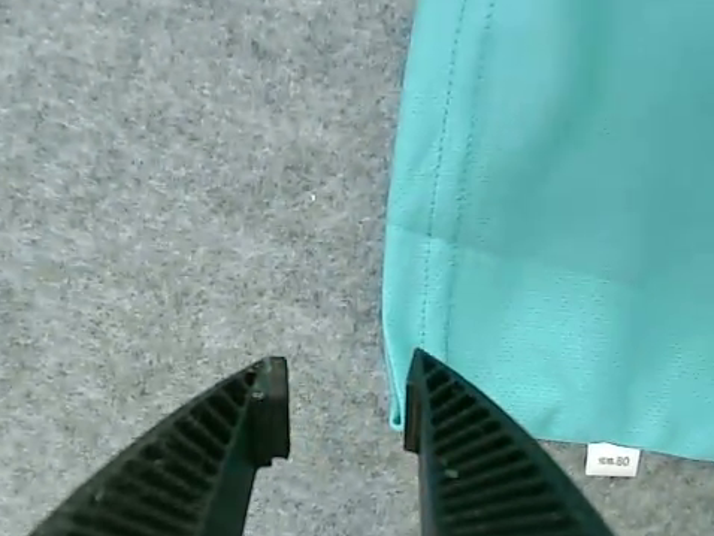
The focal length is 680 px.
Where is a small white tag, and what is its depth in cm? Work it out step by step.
Position in the image: (614, 462)
Endpoints: (585, 459), (639, 462)
Span in the image = √((639 − 585)² + (462 − 459)²) = 54 px
Real span ≈ 1.6 cm
Distance from the camera = focal length × real span / span in the image = 680 × 1.6 / 54 = 20.1 cm
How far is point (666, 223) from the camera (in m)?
0.18
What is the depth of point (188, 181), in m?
0.18
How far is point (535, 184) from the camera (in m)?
0.17
